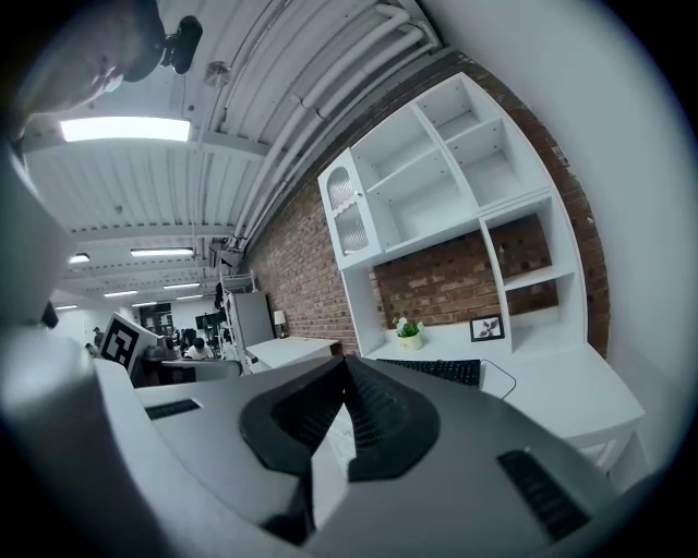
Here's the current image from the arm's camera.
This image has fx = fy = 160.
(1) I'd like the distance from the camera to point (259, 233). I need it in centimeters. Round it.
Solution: 263 cm.
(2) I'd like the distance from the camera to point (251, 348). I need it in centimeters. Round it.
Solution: 176 cm.
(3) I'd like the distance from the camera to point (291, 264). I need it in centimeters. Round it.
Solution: 193 cm.
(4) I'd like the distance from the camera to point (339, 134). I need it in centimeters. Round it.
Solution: 132 cm.
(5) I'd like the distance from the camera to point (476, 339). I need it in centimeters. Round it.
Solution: 66 cm.
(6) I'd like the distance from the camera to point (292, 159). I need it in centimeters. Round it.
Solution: 148 cm.
